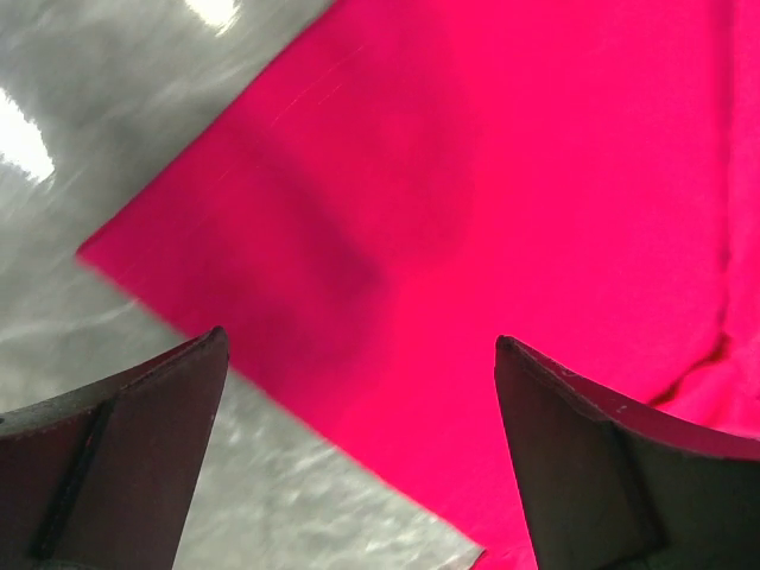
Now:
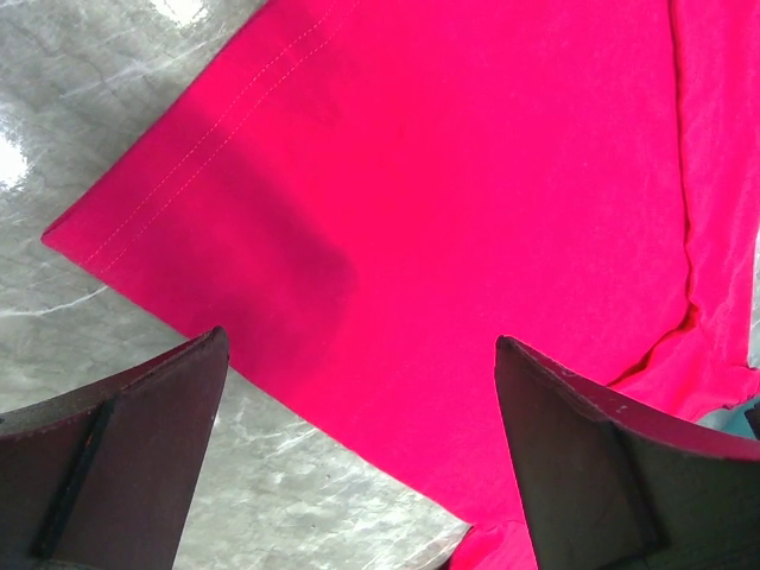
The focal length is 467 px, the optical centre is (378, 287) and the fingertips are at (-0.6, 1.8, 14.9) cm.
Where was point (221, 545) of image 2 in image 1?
[233, 561]
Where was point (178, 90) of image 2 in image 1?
[218, 109]
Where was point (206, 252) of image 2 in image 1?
[235, 268]
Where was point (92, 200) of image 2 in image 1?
[127, 216]
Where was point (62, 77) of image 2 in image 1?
[103, 99]
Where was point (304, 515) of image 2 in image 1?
[317, 534]
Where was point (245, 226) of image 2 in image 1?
[276, 242]
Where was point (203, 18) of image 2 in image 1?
[245, 40]
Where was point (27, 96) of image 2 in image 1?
[68, 117]
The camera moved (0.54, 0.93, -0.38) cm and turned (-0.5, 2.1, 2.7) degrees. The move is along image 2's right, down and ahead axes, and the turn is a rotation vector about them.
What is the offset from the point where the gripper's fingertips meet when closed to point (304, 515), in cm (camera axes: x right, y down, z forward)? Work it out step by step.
Same point in image 1: (317, 534)
Lens distortion: small
With the camera's turn undone = (317, 534) rotated by (0.5, -2.1, -2.7) degrees = (311, 533)
Parallax in y = 533 - 515 = 18 px
Pixels from centre = 533 - 287 = 246 px
Depth = (focal length × move down - pixels from centre × move ahead) / parallax = (467 × 0.93 - 246 × (-0.38)) / 18 = (434.31 - (-93.48)) / 18 = 527.79 / 18 = 29.3 cm
Right of the camera ≈ -4.7 cm
Down from the camera ≈ 14.5 cm
From the fingertips = (right, down, depth) - fingertips = (-4.7, 14.5, 29.3) - (-0.6, 1.8, 14.9) = (-4.1, 12.7, 14.4) cm
Is that point where the fingertips would close? no
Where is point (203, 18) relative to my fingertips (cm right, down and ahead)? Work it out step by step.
Same point in image 1: (245, 40)
Lens distortion: small
With the camera's turn undone = (245, 40) rotated by (0.5, -2.1, -2.7) degrees = (214, 39)
Parallax in y = 39 - 18 = 21 px
Pixels from centre = 39 - 287 = -248 px
Depth = (focal length × move down - pixels from centre × move ahead) / parallax = (467 × 0.93 - (-248) × (-0.38)) / 21 = (434.31 - 94.24) / 21 = 340.07 / 21 = 16.2 cm
Right of the camera ≈ -6.2 cm
Down from the camera ≈ -9.5 cm
From the fingertips = (right, down, depth) - fingertips = (-6.2, -9.5, 16.2) - (-0.6, 1.8, 14.9) = (-5.6, -11.3, 1.3) cm
Is that point where the fingertips would close? no
